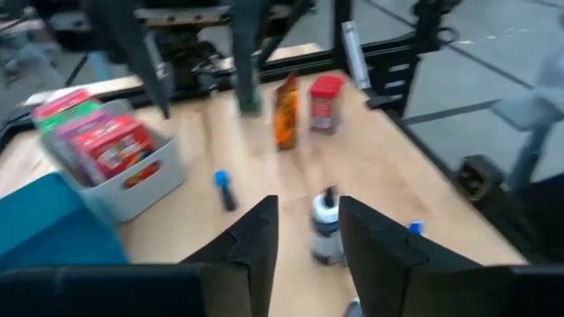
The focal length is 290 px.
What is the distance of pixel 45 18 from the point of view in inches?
7.12

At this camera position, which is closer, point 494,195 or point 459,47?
point 494,195

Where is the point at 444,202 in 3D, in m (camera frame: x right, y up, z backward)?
(0.217, -0.055, -0.384)

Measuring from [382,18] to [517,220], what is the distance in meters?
3.653

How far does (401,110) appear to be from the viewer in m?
0.806

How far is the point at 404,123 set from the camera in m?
0.518

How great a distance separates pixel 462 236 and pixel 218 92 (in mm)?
537

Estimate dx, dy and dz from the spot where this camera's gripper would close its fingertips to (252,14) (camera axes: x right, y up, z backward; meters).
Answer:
(-0.033, 0.126, -0.098)

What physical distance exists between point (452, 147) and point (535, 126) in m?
1.173

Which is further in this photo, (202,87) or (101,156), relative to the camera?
(202,87)

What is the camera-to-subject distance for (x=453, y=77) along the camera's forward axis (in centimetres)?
233.9

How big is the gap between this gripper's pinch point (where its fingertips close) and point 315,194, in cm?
30.5

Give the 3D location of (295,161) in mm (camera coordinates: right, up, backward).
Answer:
(18, 0, -465)

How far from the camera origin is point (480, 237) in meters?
0.342

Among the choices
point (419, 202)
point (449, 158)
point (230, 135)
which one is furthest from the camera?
point (449, 158)

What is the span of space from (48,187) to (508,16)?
4348 millimetres

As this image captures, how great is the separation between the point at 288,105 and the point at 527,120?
1.931ft

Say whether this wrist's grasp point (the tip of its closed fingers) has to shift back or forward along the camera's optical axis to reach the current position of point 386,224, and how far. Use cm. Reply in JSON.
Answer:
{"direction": "back", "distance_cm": 3.1}

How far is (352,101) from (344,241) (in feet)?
1.721

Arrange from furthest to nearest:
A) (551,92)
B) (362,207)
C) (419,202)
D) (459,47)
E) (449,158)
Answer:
(459,47), (449,158), (551,92), (419,202), (362,207)

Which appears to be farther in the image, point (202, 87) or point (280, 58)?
point (280, 58)

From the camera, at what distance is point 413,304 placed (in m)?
0.056

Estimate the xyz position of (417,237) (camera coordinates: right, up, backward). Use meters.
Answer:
(0.033, -0.019, -0.071)

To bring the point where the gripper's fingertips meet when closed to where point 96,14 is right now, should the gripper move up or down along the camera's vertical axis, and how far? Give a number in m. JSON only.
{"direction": "up", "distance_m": 0.111}

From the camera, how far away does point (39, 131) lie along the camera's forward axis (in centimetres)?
59.1

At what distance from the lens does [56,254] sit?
14.55 inches

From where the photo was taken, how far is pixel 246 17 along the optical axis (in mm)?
207
